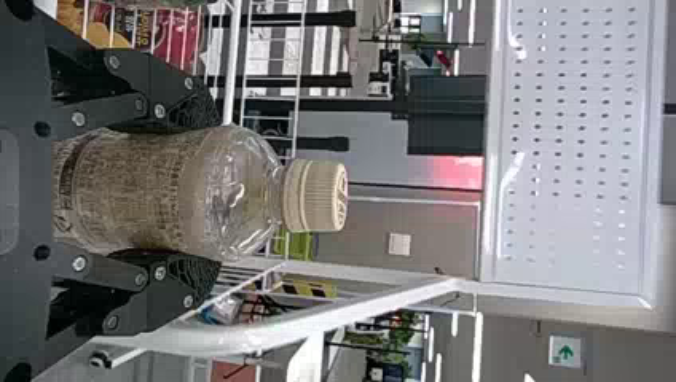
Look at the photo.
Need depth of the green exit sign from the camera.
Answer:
Looks like 2629 mm.
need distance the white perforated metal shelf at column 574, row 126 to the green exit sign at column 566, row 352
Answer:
2962 mm
